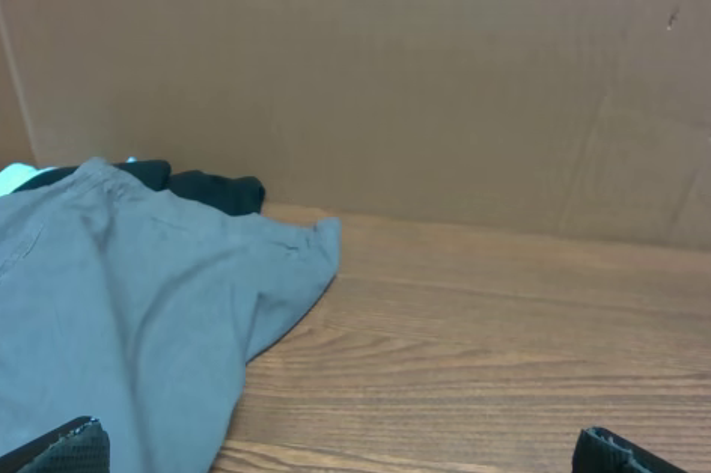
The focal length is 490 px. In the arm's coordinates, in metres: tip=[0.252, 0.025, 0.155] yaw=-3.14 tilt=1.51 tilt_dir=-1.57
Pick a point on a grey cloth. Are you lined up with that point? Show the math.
Grey cloth: at (73, 300)
Spot straight below the gripper: below the picture
Gap right in the picture: about -0.164 m
Gap up in the picture: about 0.193 m
Picture right, in the arm's axes = (cos(yaw), sin(yaw)) = (cos(-3.14), sin(-3.14)) = (-1.000, -0.002)
Picture up, in the arm's axes = (-sin(yaw), cos(yaw)) = (0.002, -1.000)
Move = gap right * picture right + gap up * picture up = -0.164 * (-1.000, -0.002) + 0.193 * (0.002, -1.000) = (0.164, -0.193) m
New position = tip + move = (0.252, 0.025) + (0.164, -0.193) = (0.416, -0.168) m
Distance to move = sqrt(0.164^2 + (-0.193)^2) = 0.253 m
Lined up (within 0.02 m)? 0.253 >= 0.02, so no
